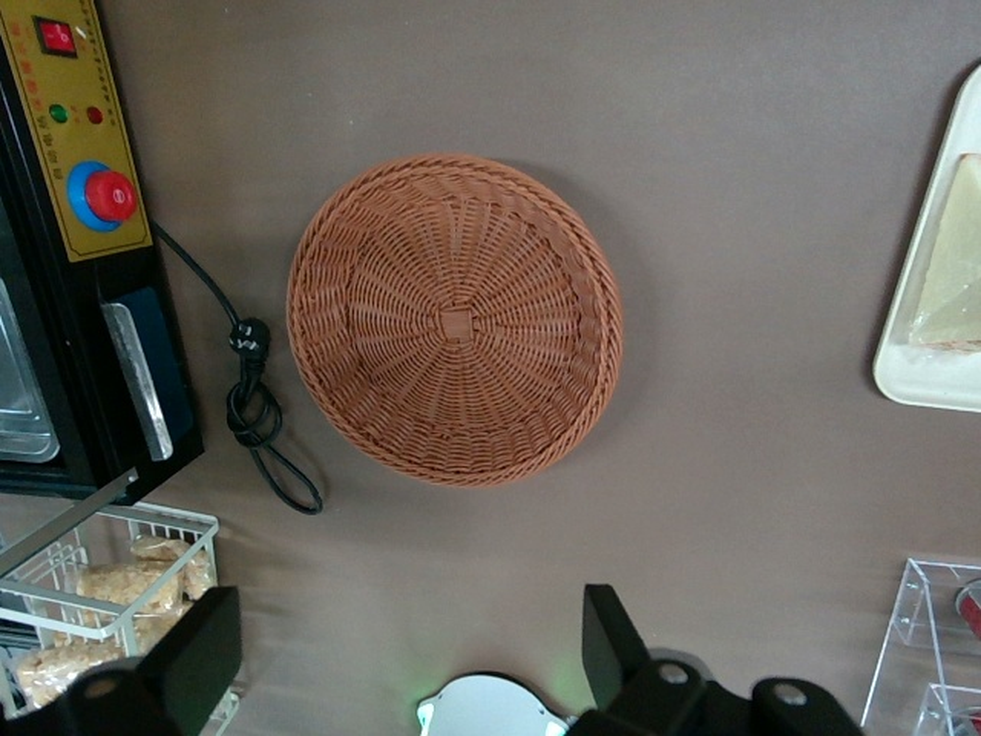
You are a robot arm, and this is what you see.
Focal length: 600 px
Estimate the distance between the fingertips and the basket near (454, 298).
I'd put it at 38.7 cm.
